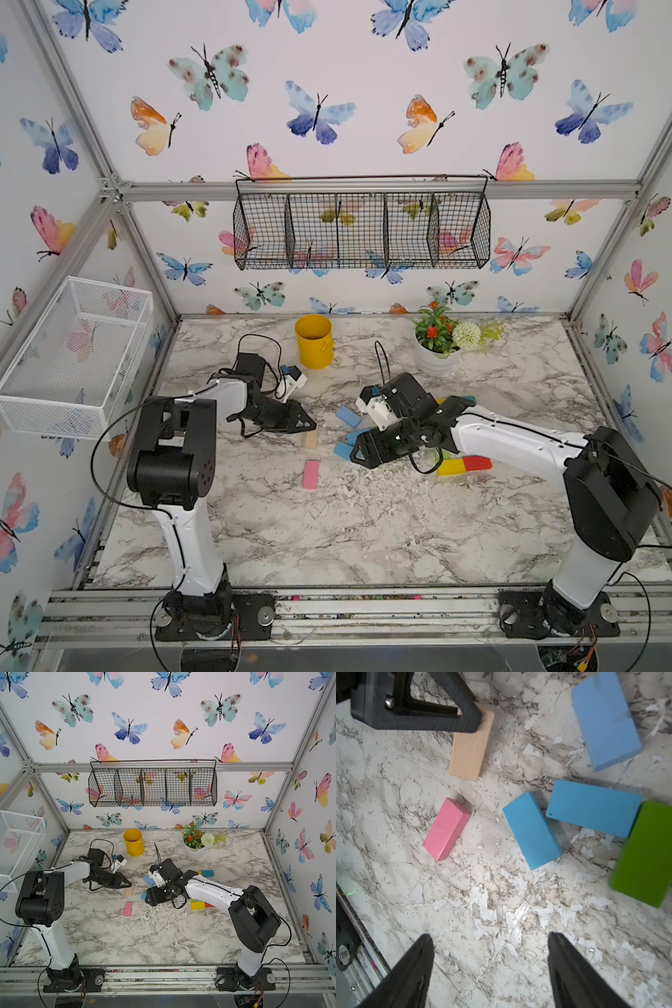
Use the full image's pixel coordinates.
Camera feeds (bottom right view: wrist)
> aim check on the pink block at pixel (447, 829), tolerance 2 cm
Nope.
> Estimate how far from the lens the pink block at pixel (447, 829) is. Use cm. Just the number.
20.1
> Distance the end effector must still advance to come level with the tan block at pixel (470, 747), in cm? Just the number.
11.3
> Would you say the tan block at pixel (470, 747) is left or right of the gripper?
left
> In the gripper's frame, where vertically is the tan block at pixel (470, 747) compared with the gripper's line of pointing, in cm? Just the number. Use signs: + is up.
+8.1
